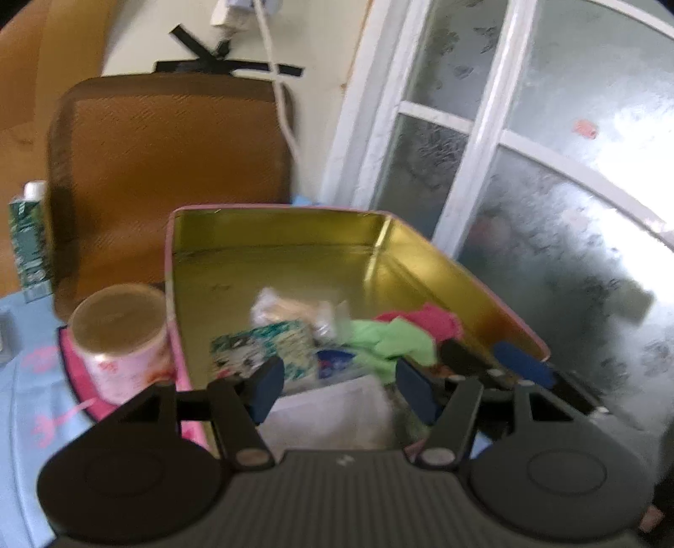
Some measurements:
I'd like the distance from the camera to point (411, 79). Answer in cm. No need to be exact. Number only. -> 44
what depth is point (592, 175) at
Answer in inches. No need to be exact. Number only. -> 11
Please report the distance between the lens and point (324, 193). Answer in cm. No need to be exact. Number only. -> 57
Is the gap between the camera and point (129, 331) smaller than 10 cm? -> no
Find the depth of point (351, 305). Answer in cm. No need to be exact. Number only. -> 35
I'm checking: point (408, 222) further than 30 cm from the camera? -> yes
